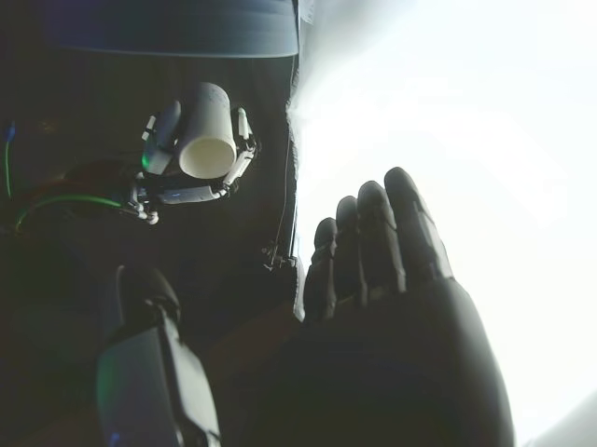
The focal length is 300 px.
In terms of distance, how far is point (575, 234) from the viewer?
233 millimetres

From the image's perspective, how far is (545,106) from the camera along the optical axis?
0.228 m

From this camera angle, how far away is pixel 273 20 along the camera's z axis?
0.144 m

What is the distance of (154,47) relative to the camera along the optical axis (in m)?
0.123

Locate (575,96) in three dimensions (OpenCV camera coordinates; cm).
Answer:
(19.5, -9.9, 21.2)

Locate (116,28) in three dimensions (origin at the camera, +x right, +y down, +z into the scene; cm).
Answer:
(-8.6, -8.5, 12.0)

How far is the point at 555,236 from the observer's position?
0.244 meters

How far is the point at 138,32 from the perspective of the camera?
12.0 cm

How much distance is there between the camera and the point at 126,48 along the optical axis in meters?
0.123

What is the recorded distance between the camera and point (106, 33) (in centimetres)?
12.1

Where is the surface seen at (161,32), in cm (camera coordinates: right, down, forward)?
(-6.7, -8.4, 12.2)

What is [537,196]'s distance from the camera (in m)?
0.248

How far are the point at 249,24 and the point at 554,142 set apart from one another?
0.801 ft

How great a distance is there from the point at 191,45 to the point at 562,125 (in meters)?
0.266
